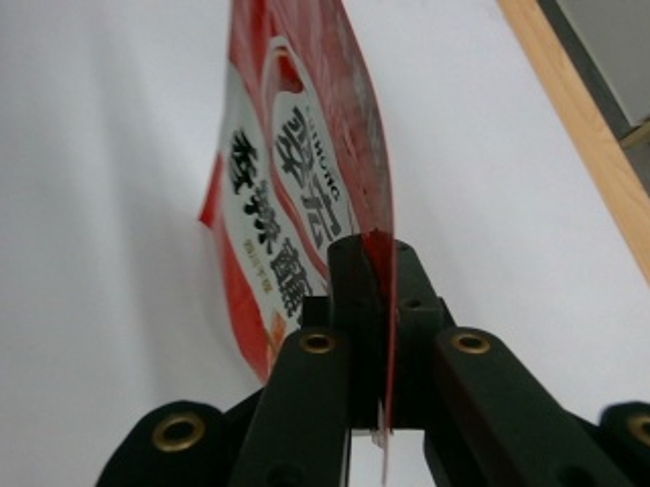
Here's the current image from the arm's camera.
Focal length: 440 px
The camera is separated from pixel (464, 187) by thirty-five centimetres.
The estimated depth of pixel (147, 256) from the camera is twenty-seven centimetres.
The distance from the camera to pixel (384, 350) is eight centimetres.
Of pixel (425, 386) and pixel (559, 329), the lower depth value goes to pixel (425, 386).
